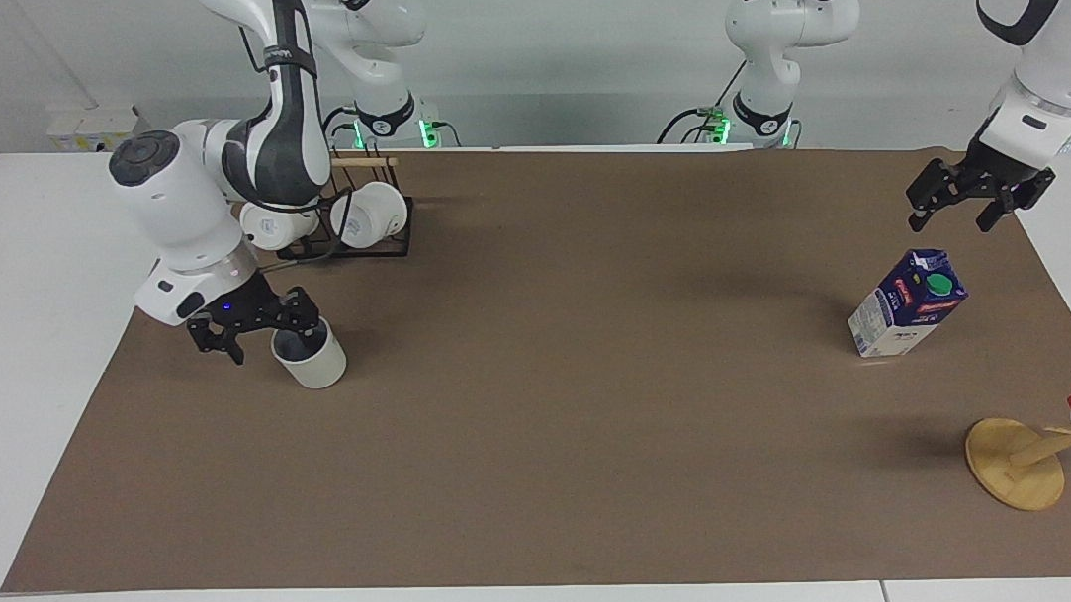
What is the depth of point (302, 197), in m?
0.701
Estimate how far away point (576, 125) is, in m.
2.010
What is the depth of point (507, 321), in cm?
100.6
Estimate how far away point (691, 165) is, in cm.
123.0
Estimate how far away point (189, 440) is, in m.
0.880
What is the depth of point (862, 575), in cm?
78.9
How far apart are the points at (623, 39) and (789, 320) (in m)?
1.077
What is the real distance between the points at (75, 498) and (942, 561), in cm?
117.1
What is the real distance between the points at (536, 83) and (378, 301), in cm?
106.4
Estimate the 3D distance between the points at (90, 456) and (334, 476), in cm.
35.0
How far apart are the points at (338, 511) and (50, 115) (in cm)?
181.2
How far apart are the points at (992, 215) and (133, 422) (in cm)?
120.8
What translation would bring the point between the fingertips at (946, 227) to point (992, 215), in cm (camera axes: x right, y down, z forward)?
4.5, -1.5, -1.9
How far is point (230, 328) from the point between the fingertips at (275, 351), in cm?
9.1
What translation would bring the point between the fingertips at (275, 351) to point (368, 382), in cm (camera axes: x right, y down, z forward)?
10.1, 5.9, 8.6
